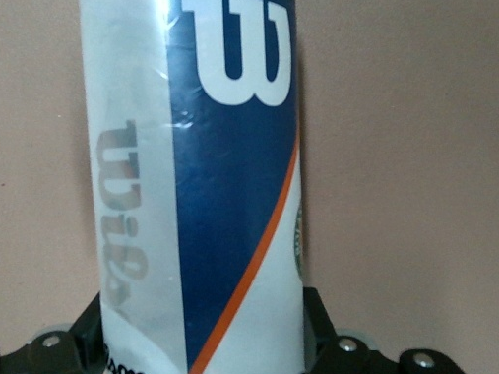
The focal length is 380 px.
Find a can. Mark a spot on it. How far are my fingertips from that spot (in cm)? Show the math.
Where the fingertips would meet: pixel (210, 315), depth ≈ 16.4 cm
Can: pixel (197, 167), depth ≈ 10.3 cm
Ahead = object depth - fingertip depth = 10.3 - 16.4 = -6.1 cm
Right of the fingertips ≈ 0.0 cm
Down from the fingertips ≈ -6.3 cm
Total distance = √(ahead² + right² + down²) = √((-6.1)² + 0.0² + (-6.3)²) = 8.8 cm
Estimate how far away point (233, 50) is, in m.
0.103
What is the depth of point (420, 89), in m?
0.173
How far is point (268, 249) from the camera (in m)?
0.111
